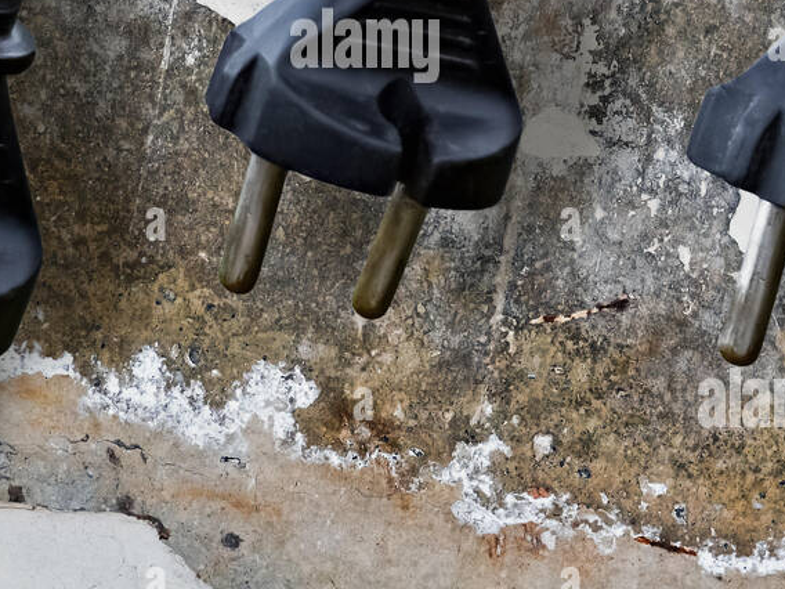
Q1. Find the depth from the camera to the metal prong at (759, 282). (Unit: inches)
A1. about 9.1 in

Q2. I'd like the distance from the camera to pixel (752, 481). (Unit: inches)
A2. about 9.7 in

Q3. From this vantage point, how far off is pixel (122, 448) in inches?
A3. about 9.9 in

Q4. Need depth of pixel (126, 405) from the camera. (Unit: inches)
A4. about 9.9 in

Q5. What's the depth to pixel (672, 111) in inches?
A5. about 9.7 in

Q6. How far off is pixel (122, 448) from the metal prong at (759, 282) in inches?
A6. about 3.1 in

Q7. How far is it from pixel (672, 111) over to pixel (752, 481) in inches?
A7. about 1.8 in

